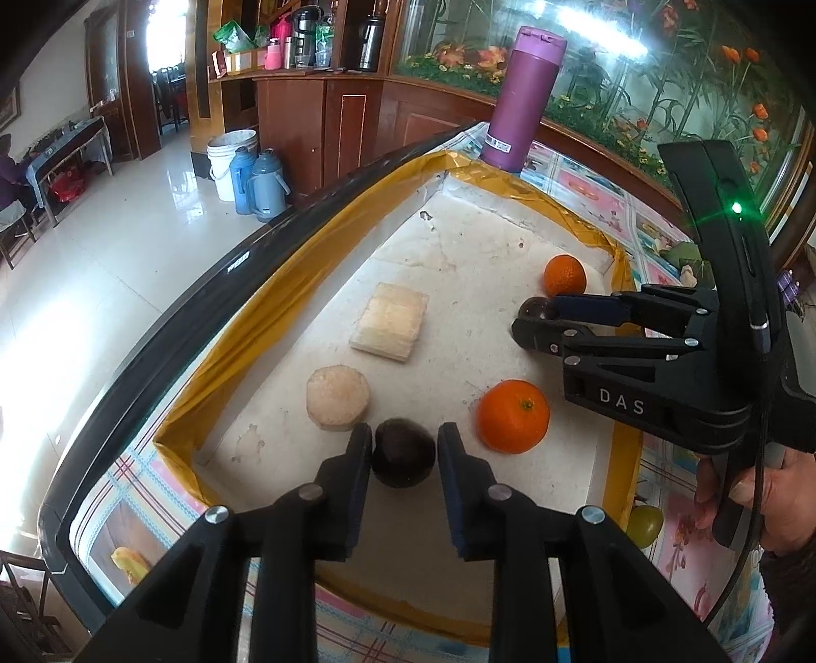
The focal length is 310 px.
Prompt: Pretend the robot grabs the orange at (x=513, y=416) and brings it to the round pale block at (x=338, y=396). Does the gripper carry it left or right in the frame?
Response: Left.

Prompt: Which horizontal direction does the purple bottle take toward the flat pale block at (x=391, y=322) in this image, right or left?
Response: Left.

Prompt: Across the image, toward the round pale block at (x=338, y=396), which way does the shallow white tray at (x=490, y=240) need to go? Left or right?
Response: Left.

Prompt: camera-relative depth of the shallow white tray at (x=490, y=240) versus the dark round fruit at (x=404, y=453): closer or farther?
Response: Farther.

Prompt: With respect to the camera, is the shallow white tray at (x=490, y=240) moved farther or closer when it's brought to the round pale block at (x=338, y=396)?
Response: Closer.

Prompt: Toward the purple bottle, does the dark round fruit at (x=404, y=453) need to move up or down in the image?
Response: Up.

